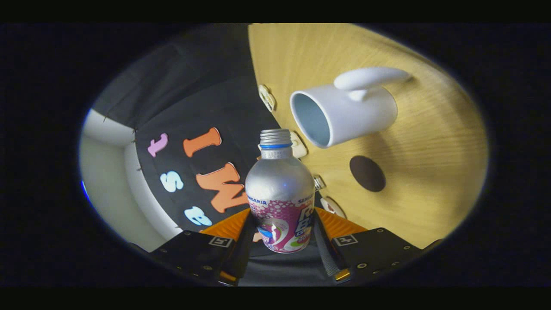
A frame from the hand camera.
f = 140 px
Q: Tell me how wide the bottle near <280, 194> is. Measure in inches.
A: ~2.2 in.
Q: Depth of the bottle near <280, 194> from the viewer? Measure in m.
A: ~0.100 m.
